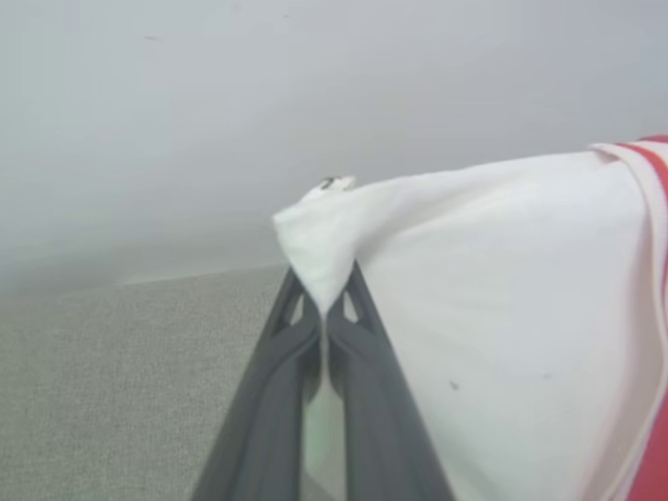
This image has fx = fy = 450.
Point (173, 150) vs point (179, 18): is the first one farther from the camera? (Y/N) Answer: Y
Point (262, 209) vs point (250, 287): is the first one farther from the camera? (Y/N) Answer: Y
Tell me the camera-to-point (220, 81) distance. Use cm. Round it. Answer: 42
